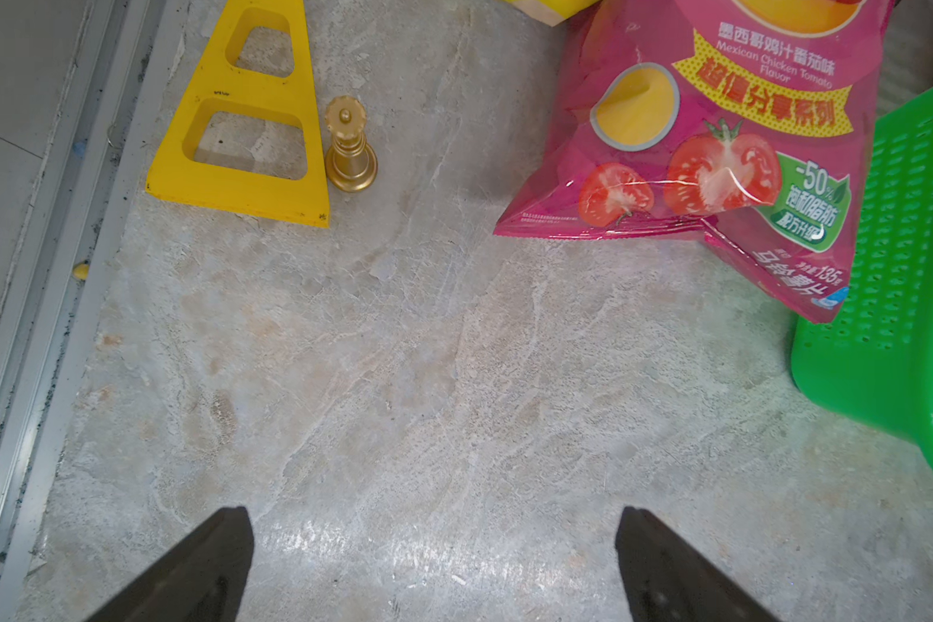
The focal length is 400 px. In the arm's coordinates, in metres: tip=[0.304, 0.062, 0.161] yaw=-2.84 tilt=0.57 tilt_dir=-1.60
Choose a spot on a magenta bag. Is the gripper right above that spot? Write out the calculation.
Magenta bag: pixel (731, 108)
Where the gripper would land: (386, 399)
Gap right in the image ≈ 0.154 m
Gap up in the image ≈ 0.138 m
Image right, in the arm's axes = (cos(yaw), sin(yaw)) = (cos(-2.84), sin(-2.84)) = (-0.955, -0.297)
Image up, in the arm's axes = (-sin(yaw), cos(yaw)) = (0.297, -0.955)
Move = gap right × image right + gap up × image up = 0.154 × (-0.955, -0.297) + 0.138 × (0.297, -0.955) = (-0.106, -0.178) m
New position = tip + move = (0.304, 0.062) + (-0.106, -0.178) = (0.198, -0.116) m
Length of the move = √((-0.106)² + (-0.178)²) = 0.207 m
Lined up (within 0.02 m)? 0.207 ≥ 0.02, so no
